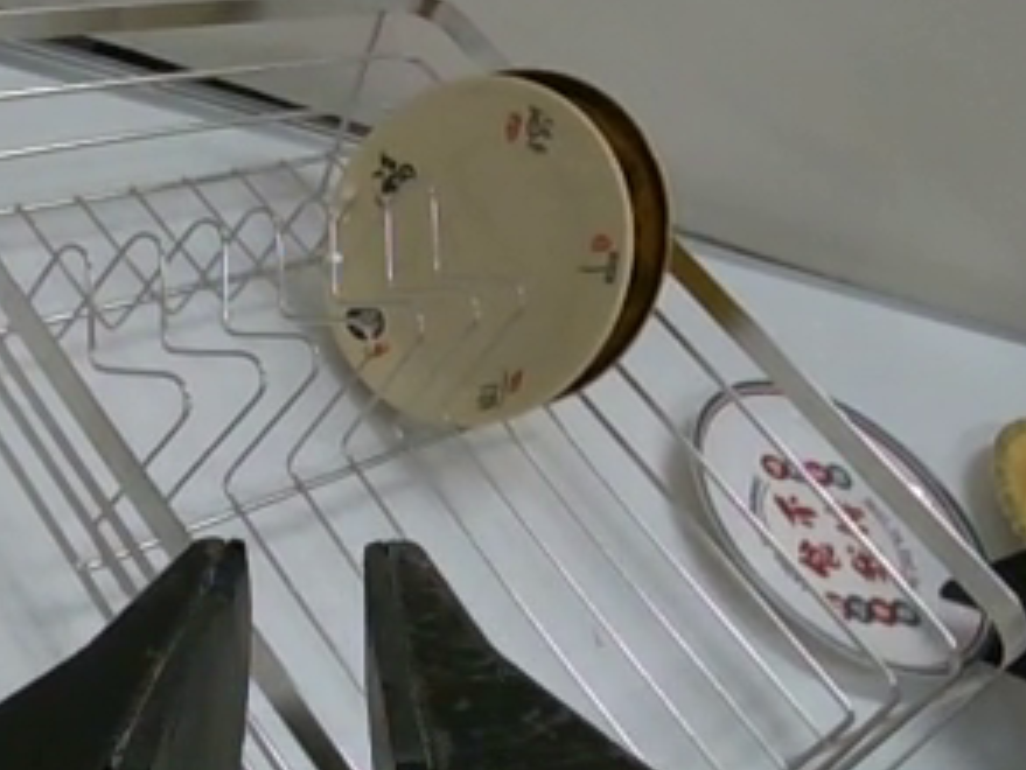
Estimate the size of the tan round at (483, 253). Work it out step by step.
True size ≈ 14.7 cm
Edge pixels: (483, 78), (483, 421)
Size in pixels = 421 - 78 = 343 px
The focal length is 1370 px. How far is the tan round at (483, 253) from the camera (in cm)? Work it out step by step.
Depth = focal length * true size / size in pixels = 1370 * 14.7 / 343 = 58.7 cm
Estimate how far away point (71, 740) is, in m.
0.090
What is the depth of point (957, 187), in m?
0.872
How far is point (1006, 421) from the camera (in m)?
0.850
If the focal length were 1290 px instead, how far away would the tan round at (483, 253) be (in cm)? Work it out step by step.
Depth = focal length * true size / size in pixels = 1290 * 14.7 / 343 = 55.3 cm
